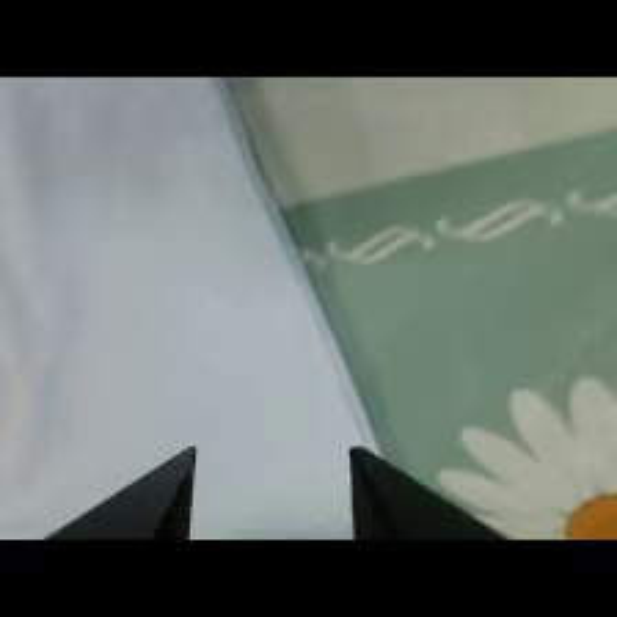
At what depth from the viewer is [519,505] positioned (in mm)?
223

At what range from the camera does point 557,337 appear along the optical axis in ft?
0.641

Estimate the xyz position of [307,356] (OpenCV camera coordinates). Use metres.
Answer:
(0.015, 0.005, 0.237)

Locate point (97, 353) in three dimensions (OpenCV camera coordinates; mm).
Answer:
(-76, 5, 282)

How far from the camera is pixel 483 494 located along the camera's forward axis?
0.227m

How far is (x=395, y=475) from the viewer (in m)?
0.170

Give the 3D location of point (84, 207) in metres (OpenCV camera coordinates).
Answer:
(-0.073, -0.054, 0.251)

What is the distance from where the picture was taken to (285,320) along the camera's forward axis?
23.4cm

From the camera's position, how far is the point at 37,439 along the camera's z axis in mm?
323

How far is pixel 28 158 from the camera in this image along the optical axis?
0.826ft

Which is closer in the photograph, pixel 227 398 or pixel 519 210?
pixel 519 210

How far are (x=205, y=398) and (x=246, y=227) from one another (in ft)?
0.257

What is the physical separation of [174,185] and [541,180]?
123 millimetres

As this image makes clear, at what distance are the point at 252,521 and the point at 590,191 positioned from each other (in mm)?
190

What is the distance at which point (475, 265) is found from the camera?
19.8cm

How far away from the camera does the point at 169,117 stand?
219mm

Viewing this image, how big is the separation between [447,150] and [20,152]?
166 mm

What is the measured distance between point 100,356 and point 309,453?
0.103 metres

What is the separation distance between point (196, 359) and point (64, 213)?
3.15 inches

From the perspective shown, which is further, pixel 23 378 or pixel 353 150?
pixel 23 378
